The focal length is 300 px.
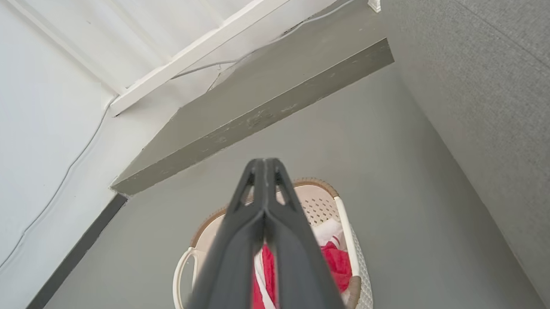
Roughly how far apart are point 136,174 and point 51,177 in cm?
24.3

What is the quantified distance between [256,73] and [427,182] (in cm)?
58.6

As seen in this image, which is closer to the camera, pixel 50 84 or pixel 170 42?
pixel 50 84

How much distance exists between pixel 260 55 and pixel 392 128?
533 millimetres

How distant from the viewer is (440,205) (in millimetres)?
471

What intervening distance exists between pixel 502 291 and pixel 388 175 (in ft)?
0.751

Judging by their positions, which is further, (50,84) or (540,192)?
(50,84)

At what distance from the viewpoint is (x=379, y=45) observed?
68.3 centimetres

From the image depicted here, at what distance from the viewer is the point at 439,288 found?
0.411 metres

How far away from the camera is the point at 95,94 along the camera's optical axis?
854 millimetres

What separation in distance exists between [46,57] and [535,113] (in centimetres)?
100.3

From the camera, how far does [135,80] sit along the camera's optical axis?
894mm

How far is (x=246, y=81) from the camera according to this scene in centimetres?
90.9

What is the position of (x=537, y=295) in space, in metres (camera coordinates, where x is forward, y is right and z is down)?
(0.350, 0.301, 0.162)

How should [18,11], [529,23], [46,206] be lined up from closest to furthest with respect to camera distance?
[529,23]
[18,11]
[46,206]

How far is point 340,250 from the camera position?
1.510 ft

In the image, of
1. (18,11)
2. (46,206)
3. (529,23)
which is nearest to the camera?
(529,23)

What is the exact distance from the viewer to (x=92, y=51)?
2.637 ft

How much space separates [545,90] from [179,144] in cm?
83.6

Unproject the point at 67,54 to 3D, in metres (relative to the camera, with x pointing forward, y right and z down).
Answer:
(0.779, -0.594, -0.288)

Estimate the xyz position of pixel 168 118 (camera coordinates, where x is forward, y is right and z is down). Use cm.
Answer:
(103.5, -38.6, -13.0)

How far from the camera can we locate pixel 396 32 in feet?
1.330

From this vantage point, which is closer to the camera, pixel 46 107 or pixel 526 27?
pixel 526 27
